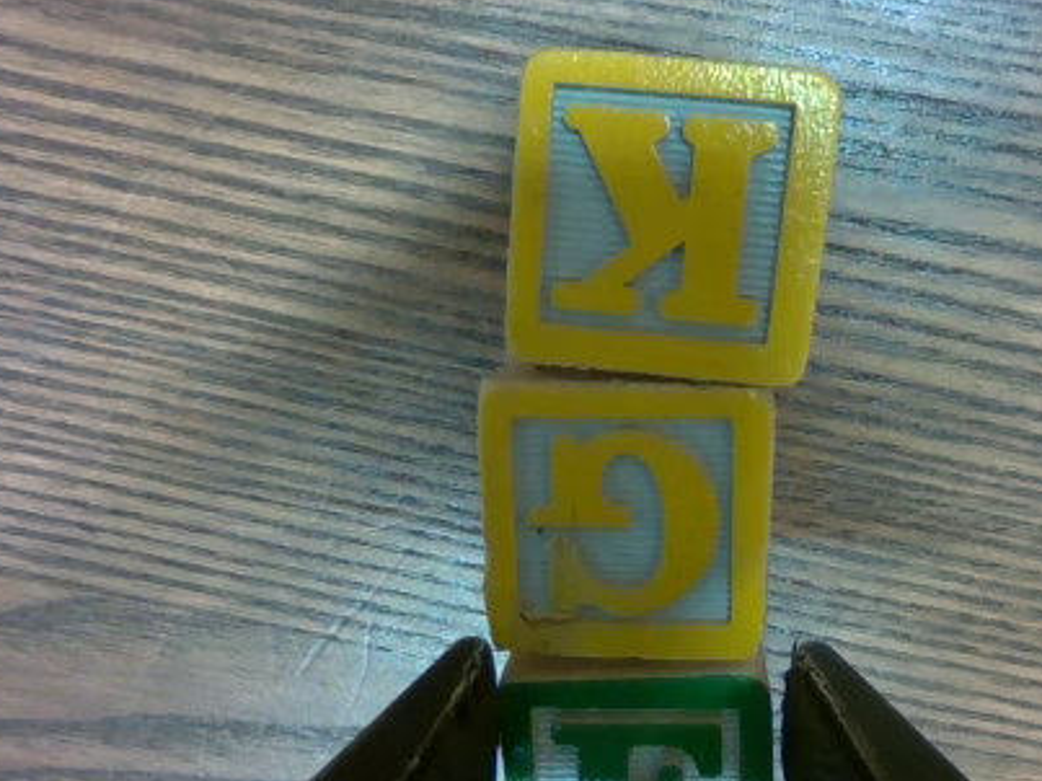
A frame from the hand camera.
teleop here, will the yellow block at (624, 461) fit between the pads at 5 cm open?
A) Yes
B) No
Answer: A) Yes
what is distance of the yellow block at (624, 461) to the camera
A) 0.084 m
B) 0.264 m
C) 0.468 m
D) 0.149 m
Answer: A) 0.084 m
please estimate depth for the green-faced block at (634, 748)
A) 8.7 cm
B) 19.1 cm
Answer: A) 8.7 cm
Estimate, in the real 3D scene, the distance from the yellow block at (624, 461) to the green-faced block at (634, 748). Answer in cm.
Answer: 3.0 cm
